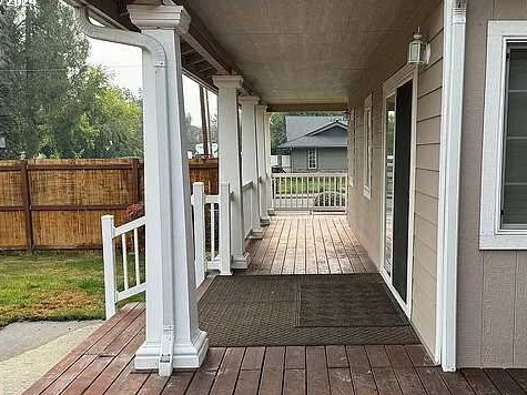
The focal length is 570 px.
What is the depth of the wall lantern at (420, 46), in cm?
372.9
